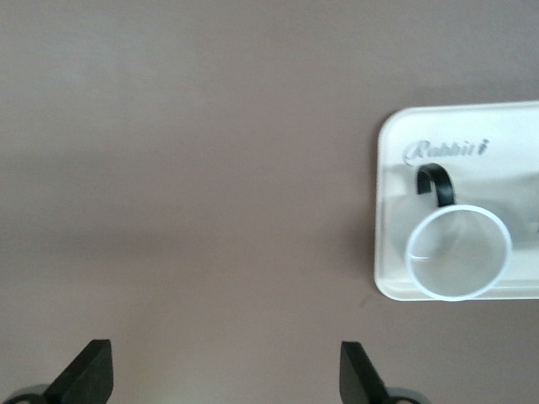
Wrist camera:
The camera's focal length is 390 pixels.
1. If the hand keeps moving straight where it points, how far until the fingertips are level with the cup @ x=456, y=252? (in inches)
10 inches
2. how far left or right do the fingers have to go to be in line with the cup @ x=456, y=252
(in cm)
24 centimetres to the right
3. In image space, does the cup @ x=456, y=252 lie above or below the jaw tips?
above
